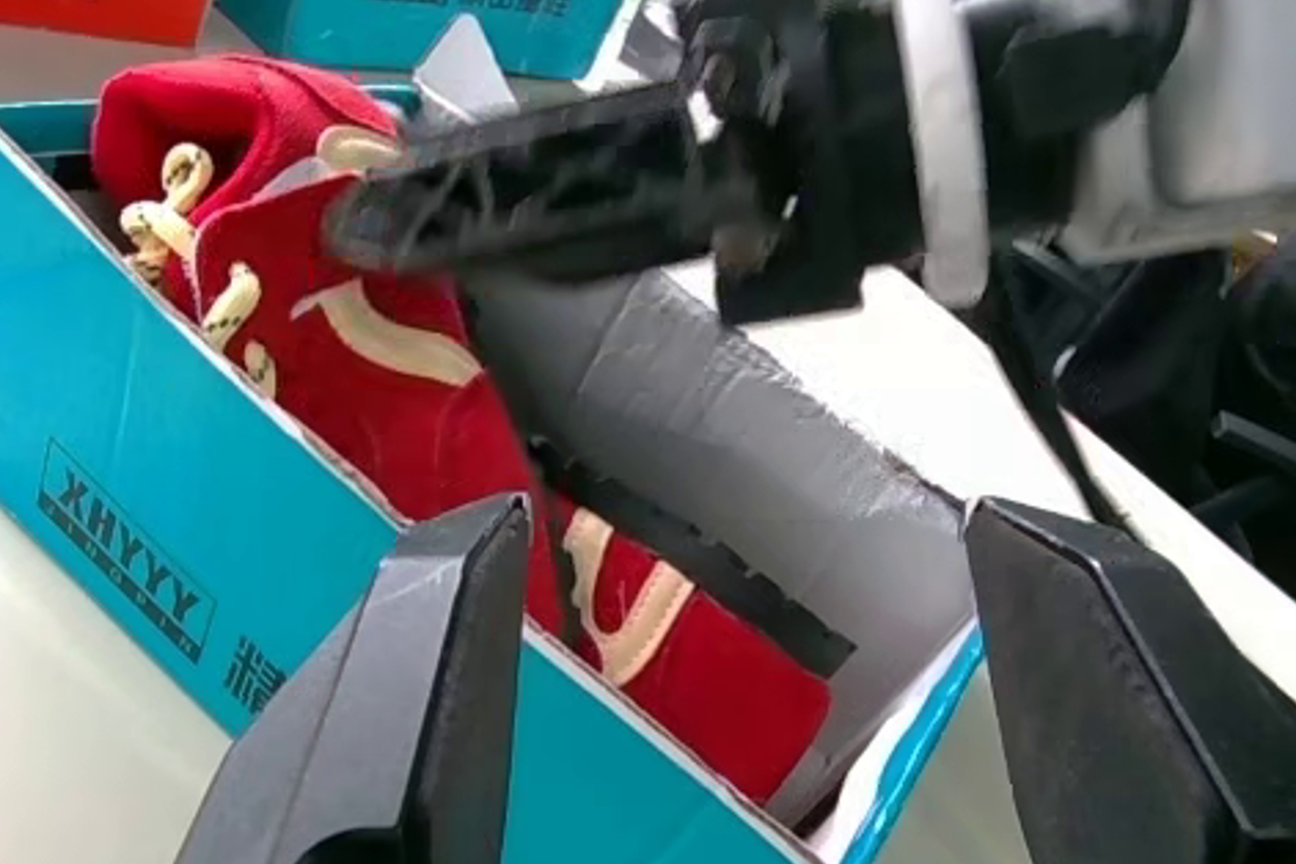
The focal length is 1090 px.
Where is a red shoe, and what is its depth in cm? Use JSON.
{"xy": [711, 681], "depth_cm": 22.3}
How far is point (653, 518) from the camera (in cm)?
25.0
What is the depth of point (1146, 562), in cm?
8.0
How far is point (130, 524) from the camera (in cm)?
20.6
